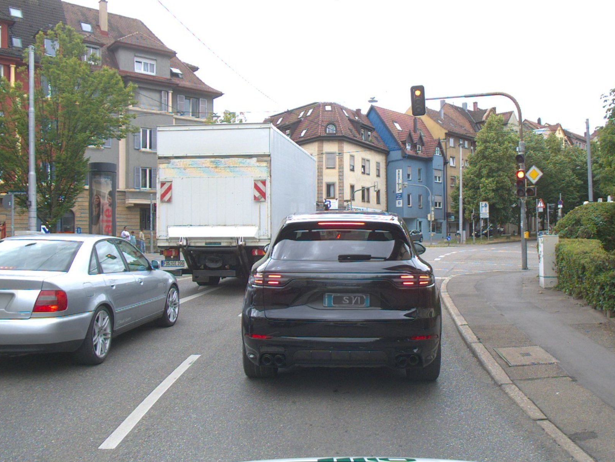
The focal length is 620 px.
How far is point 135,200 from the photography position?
2095 inches

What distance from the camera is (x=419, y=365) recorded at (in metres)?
5.68

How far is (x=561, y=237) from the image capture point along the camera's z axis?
500 inches

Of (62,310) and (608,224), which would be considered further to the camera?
(608,224)

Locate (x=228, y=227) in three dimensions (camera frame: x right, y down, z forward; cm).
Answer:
(-168, -7, 1330)

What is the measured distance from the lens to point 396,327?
5.61 metres

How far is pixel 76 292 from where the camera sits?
6.42 meters

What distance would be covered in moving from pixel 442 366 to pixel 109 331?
3707 millimetres

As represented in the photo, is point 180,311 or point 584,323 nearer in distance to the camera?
point 584,323

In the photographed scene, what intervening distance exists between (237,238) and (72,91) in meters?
18.1

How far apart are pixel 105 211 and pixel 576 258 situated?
28.4 m

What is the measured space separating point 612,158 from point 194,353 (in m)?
14.9

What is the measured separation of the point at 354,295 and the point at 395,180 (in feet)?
242

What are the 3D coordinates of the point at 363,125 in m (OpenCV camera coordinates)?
(6.66, -11.88, 73.23)

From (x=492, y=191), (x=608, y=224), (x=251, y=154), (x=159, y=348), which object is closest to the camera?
(x=159, y=348)

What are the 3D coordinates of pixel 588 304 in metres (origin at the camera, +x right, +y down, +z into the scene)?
(4.59, 1.14, 9.97)

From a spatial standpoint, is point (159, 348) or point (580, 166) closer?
point (159, 348)

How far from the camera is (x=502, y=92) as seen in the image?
20276mm

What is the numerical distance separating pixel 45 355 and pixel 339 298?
12.4 feet

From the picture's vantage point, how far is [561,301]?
1060 cm

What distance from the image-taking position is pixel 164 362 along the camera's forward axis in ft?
22.8

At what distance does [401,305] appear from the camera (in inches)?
223

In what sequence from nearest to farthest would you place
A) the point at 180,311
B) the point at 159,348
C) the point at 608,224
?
1. the point at 159,348
2. the point at 180,311
3. the point at 608,224
